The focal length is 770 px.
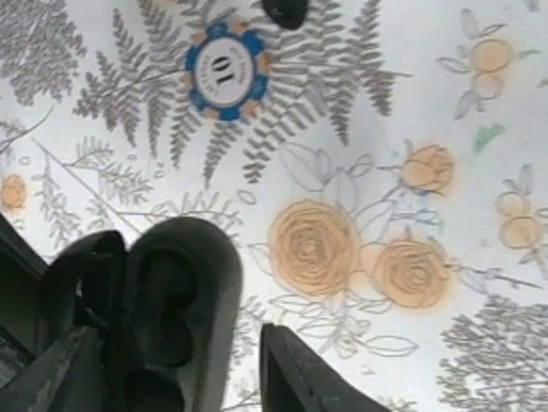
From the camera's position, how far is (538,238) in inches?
10.73

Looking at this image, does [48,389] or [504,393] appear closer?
[48,389]

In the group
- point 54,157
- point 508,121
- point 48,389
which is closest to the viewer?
point 48,389

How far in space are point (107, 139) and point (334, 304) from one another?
133 mm

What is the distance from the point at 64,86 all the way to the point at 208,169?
91mm

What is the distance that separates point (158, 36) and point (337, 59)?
0.085 metres

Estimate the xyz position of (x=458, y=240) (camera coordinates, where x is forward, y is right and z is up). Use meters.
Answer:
(0.286, 0.065, -0.013)

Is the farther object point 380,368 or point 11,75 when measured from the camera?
point 11,75

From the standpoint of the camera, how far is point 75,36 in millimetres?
358

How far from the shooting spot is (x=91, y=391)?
0.135 m

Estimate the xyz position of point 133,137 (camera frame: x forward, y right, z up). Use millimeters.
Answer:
(350, -65, 31)

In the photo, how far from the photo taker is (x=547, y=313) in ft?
0.900

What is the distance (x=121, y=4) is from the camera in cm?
34.3

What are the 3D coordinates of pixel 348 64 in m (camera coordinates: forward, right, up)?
(0.297, 0.027, 0.053)

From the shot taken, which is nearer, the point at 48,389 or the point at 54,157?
the point at 48,389

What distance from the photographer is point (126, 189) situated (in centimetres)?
35.6

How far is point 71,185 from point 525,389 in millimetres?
223

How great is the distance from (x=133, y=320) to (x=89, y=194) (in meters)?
0.216

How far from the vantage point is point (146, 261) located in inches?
6.39

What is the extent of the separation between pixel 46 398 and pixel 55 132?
290mm

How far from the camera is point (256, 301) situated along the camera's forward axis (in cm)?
33.0

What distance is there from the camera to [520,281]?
27.7 cm

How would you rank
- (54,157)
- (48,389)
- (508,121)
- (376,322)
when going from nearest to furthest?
(48,389), (508,121), (376,322), (54,157)
